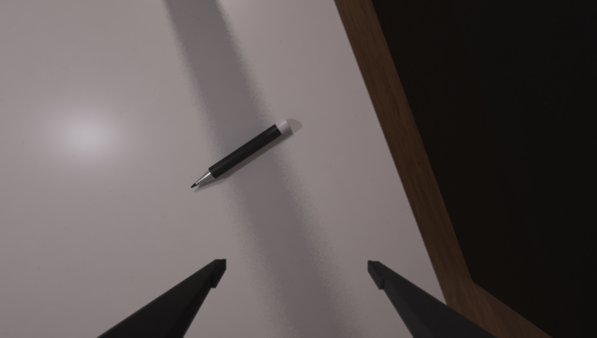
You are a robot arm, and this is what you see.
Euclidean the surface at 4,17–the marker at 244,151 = 332 millimeters.
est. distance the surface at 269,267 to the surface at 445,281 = 920 millimeters.
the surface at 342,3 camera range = 998 millimeters.
